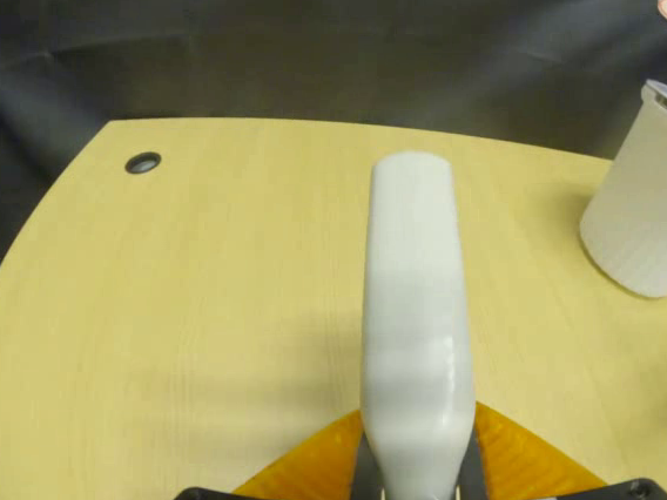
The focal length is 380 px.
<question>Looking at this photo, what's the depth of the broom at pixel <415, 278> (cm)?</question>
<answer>Approx. 13 cm</answer>
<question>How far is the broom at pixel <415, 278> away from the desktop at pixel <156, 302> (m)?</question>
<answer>Approx. 0.31 m</answer>
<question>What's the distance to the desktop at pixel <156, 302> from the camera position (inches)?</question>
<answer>Approx. 14 in</answer>
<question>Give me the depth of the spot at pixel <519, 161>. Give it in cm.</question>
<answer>Approx. 59 cm</answer>
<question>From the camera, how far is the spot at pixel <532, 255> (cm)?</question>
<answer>Approx. 42 cm</answer>
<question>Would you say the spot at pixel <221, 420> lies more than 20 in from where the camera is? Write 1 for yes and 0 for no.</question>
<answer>0</answer>
